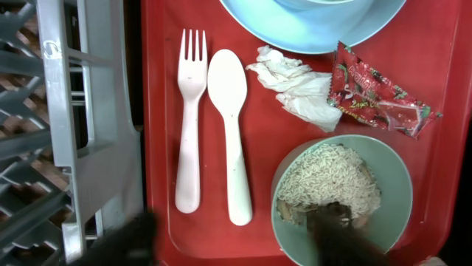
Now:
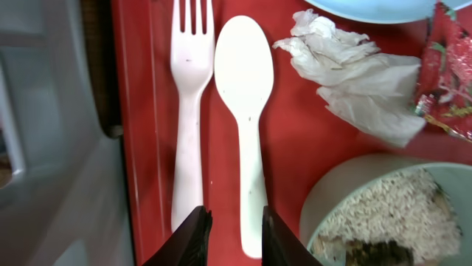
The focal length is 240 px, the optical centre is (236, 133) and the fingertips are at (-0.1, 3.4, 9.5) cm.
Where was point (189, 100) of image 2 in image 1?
[190, 104]
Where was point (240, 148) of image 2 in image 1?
[226, 136]
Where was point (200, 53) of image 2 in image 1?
[197, 73]
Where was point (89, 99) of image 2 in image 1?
[128, 102]
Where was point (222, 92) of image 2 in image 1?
[213, 98]
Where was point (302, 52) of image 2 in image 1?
[264, 71]
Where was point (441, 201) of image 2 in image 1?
[365, 171]
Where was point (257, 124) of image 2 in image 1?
[237, 120]
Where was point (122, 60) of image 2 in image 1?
[146, 78]
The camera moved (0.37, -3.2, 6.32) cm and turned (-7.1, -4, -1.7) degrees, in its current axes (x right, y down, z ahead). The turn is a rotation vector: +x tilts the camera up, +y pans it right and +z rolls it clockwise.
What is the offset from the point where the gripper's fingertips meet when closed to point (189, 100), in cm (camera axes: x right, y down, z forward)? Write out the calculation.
Match in image 1: (190, 104)
Lens distortion: small
With the camera's turn undone = (190, 104) rotated by (7.1, 4, 1.7) degrees = (208, 73)
Shift in y = 73 − 100 = -27 px
Pixels from centre = 73 − 133 = -60 px
Depth = (focal length × move down − pixels from centre × move ahead) / shift = (240 × (-3.2) − (-60) × 6.32) / (-27) = (-768 − (-379.2)) / (-27) = -388.8 / (-27) = 14.4 cm
Right of the camera = (x − centre x) × depth / focal length = (189 − 236) × 14.4 / 240 = -2.8 cm
Down from the camera = (y − centre y) × depth / focal length = (100 − 133) × 14.4 / 240 = -2.0 cm
From the fingertips = (right, down, depth) − fingertips = (-2.8, -2.0, 14.4) − (-0.1, 3.4, 9.5) = (-2.7, -5.4, 4.9) cm
Is that point where the fingertips would close? no
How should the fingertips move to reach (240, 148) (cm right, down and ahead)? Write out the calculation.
Match in image 1: (226, 136)
Lens distortion: small
With the camera's turn undone = (226, 136) rotated by (7.1, 4, 1.7) degrees = (243, 106)
Shift in y = 106 − 148 = -42 px
Pixels from centre = 106 − 133 = -27 px
Depth = (focal length × move down − pixels from centre × move ahead) / shift = (240 × (-3.2) − (-27) × 6.32) / (-42) = (-768 − (-170.64)) / (-42) = -597.36 / (-42) = 14.2 cm
Right of the camera = (x − centre x) × depth / focal length = (240 − 236) × 14.2 / 240 = 0.2 cm
Down from the camera = (y − centre y) × depth / focal length = (148 − 133) × 14.2 / 240 = 0.9 cm
From the fingertips = (right, down, depth) − fingertips = (0.2, 0.9, 14.2) − (-0.1, 3.4, 9.5) = (0.3, -2.5, 4.7) cm
Is that point where the fingertips would close? no
